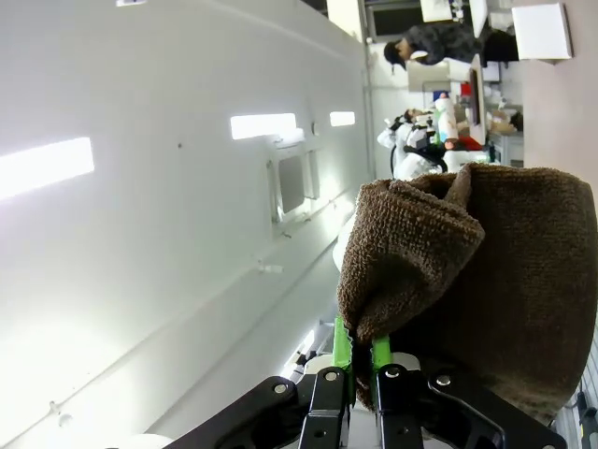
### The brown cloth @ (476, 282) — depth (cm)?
12.4 centimetres

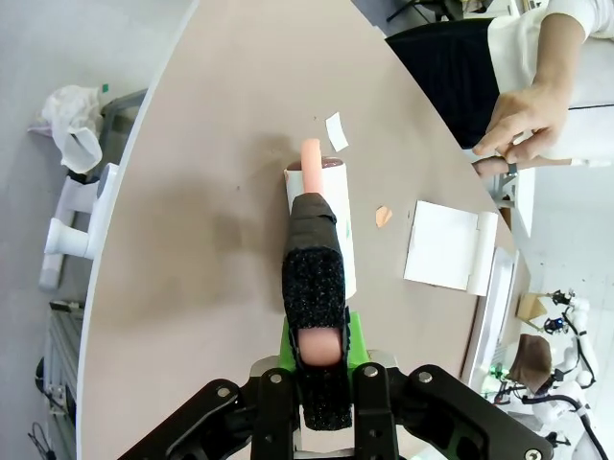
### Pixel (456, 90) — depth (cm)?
63.6 centimetres

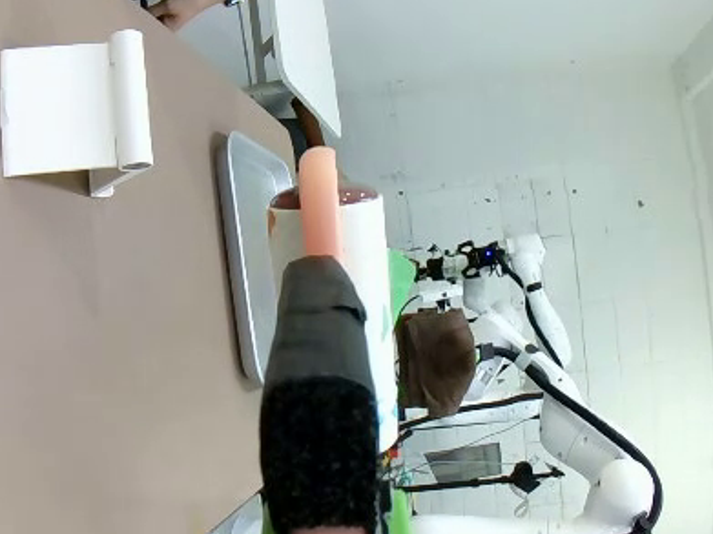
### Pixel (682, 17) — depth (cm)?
336.7 centimetres

